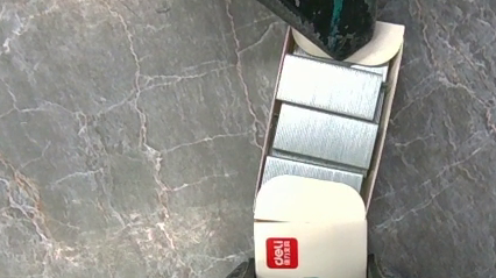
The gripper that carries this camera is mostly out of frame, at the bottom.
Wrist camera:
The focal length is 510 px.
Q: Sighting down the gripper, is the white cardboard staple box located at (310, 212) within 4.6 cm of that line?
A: Yes
